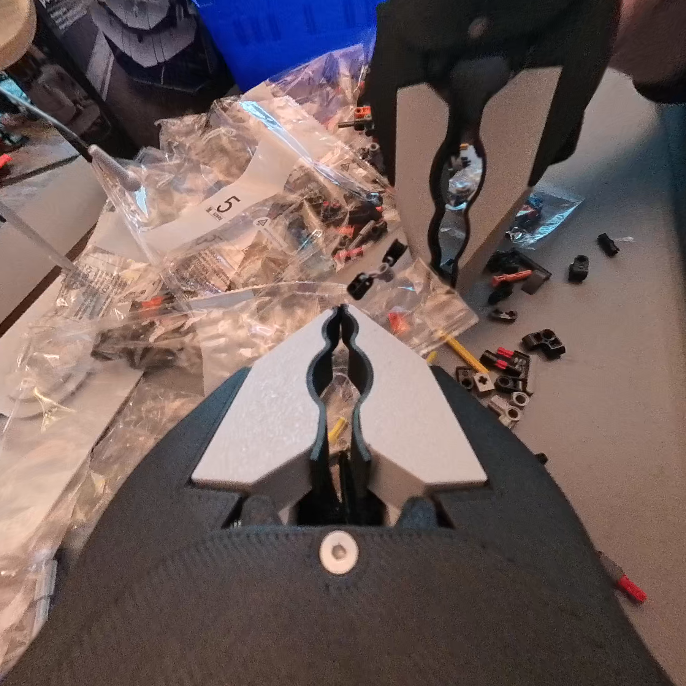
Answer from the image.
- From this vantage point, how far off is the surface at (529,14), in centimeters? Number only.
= 10.9
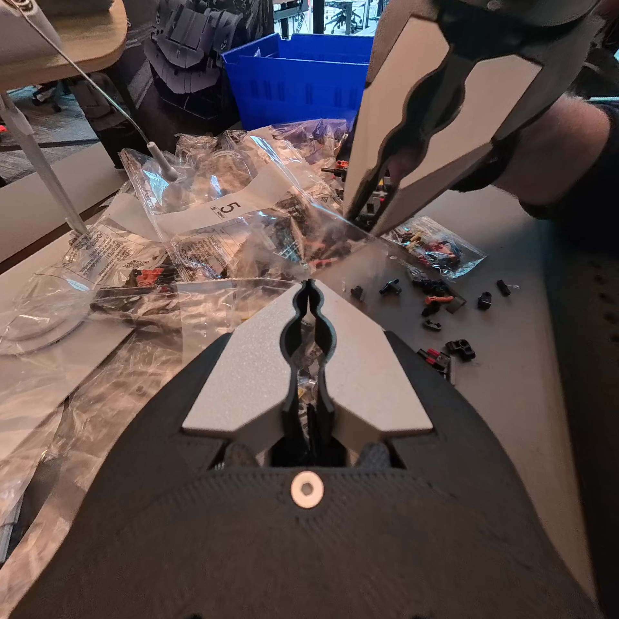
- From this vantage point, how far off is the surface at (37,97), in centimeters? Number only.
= 259.8
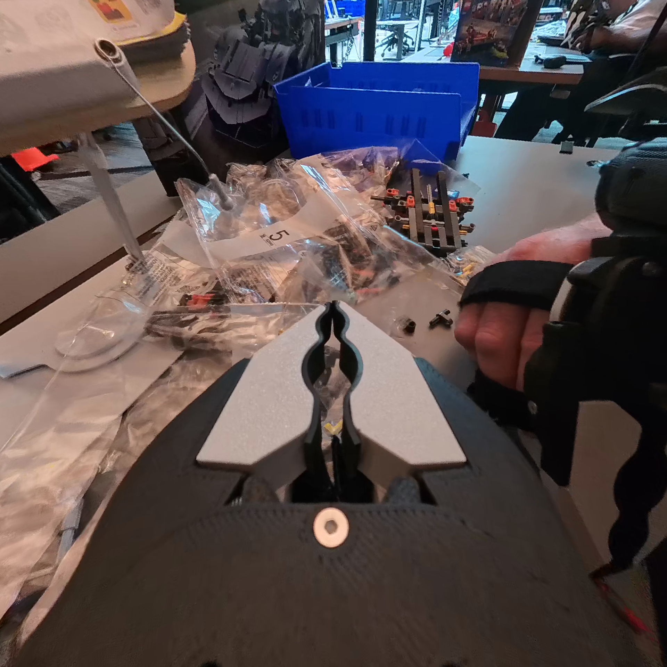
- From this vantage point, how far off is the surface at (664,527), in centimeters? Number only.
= 12.1
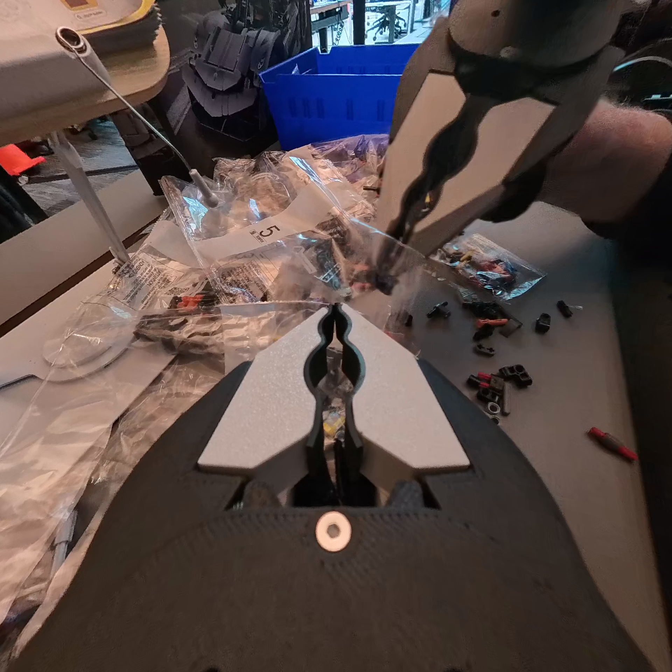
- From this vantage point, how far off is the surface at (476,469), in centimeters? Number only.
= 6.3
